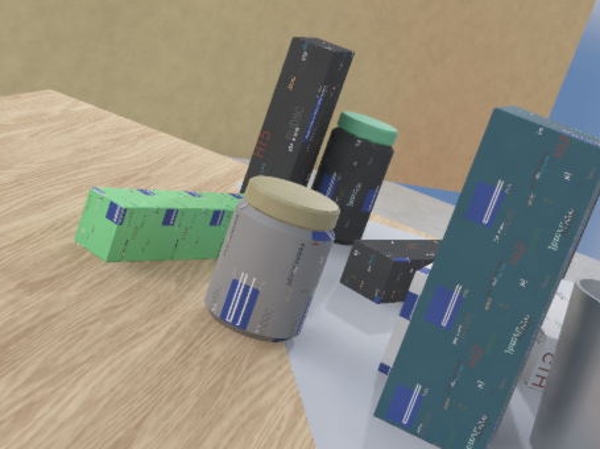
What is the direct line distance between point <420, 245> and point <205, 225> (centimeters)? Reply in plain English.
I'd say 22.9 cm.
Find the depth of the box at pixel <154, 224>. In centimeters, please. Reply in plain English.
Somewhere near 81.0 cm.
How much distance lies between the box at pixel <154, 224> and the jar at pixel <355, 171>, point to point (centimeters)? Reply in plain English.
It comes to 28.4 cm.
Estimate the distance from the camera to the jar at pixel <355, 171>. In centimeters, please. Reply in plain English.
104.0 cm or so.
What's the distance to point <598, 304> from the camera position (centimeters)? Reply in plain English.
Roughly 68.3 cm.
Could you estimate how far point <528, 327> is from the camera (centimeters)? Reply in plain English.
I'd say 64.6 cm.
